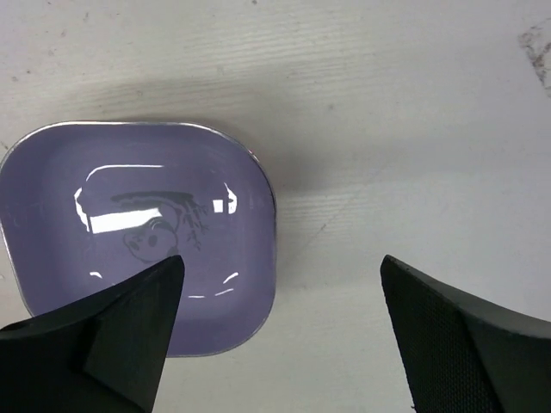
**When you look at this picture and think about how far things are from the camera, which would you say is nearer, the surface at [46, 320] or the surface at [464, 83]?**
The surface at [46, 320].

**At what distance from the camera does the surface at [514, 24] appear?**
About 18.0 cm.

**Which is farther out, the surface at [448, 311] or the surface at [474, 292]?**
The surface at [474, 292].

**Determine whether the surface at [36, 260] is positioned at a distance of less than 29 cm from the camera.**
Yes.

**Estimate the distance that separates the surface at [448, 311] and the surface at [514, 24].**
About 17.6 cm.

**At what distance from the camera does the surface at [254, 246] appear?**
About 21.0 cm.

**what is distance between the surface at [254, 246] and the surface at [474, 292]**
About 16.5 cm.

